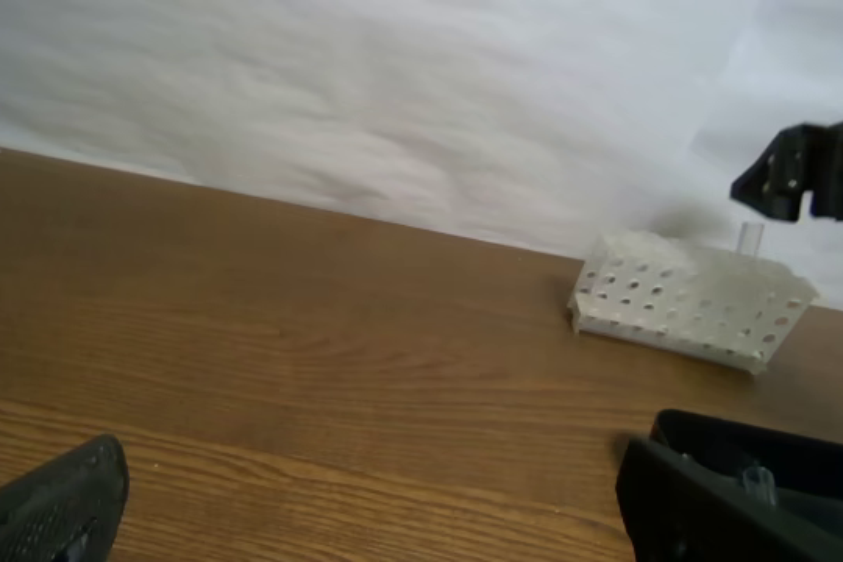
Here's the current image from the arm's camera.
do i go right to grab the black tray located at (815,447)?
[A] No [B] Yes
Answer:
[B] Yes
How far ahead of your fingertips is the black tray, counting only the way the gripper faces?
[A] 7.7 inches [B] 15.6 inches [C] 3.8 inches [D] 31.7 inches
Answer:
[A] 7.7 inches
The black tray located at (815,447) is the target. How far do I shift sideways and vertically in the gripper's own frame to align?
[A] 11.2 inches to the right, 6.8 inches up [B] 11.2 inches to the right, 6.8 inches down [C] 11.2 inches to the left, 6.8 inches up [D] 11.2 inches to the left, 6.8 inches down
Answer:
[B] 11.2 inches to the right, 6.8 inches down
